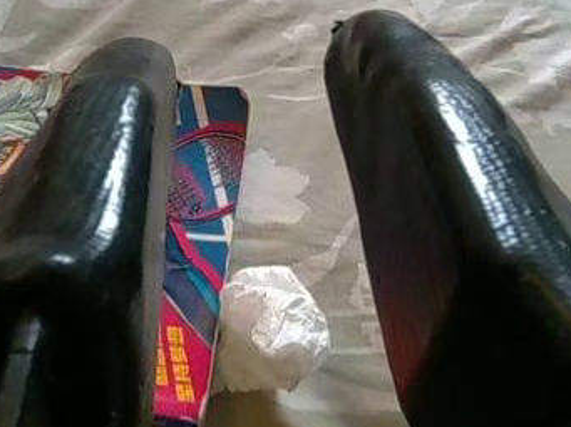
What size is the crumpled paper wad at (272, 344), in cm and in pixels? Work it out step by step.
Physical size ≈ 4.4 cm
Edges: (272, 267), (272, 390)
Size in pixels = 390 - 267 = 123 px
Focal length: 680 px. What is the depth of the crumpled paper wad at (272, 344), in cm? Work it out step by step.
Distance = focal length × physical size / size in pixels = 680 × 4.4 / 123 = 24.3 cm
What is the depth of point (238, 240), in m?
0.293
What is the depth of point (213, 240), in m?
0.280
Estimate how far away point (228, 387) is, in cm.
25.2
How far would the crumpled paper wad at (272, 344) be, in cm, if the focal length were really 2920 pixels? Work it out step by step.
Distance = focal length × physical size / size in pixels = 2920 × 4.4 / 123 = 104.5 cm
